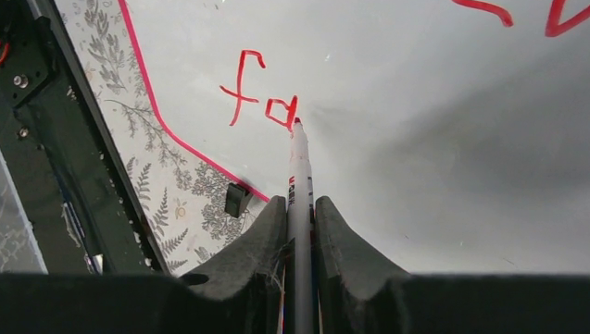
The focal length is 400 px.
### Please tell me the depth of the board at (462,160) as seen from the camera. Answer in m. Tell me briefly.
Looks like 0.165 m.

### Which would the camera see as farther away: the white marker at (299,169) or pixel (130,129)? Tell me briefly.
pixel (130,129)

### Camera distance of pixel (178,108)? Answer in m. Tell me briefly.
Looks like 0.293 m.

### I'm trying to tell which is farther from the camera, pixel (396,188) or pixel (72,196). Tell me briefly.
Looks like pixel (72,196).

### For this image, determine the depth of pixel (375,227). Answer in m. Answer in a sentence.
It's roughly 0.238 m from the lens.

